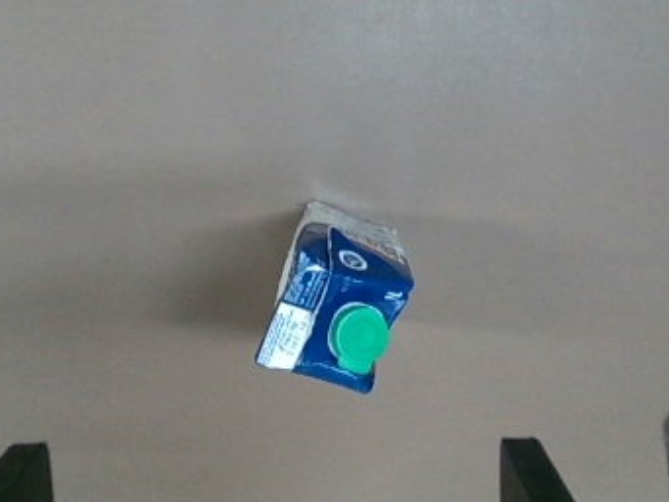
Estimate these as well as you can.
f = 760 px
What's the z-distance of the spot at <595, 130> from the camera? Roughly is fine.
594 millimeters.
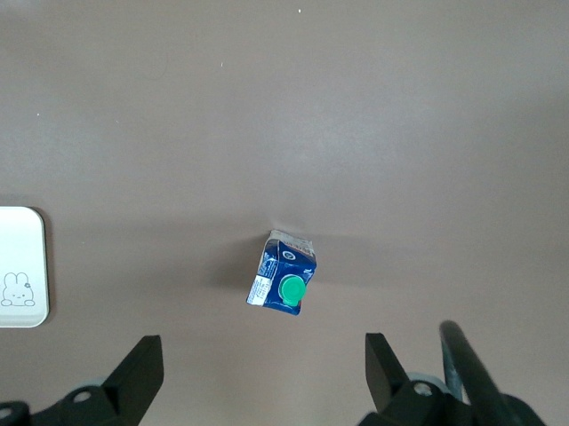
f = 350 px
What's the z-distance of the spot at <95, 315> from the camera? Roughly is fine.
624 millimeters.
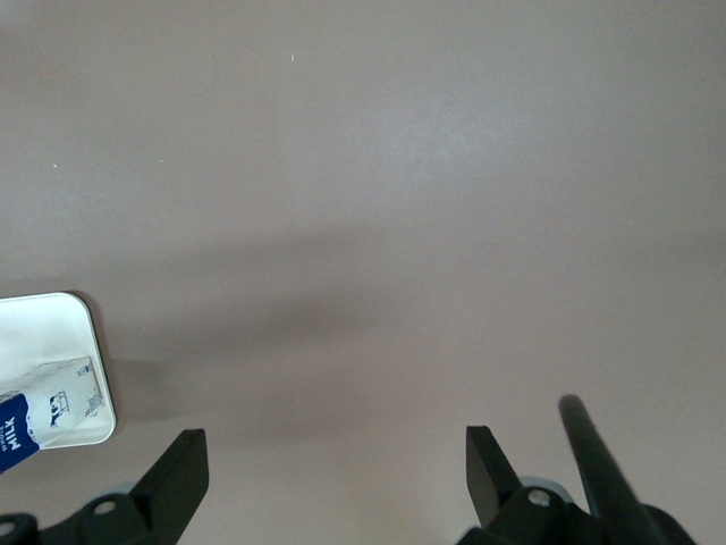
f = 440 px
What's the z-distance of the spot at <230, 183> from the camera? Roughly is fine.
546 millimeters.
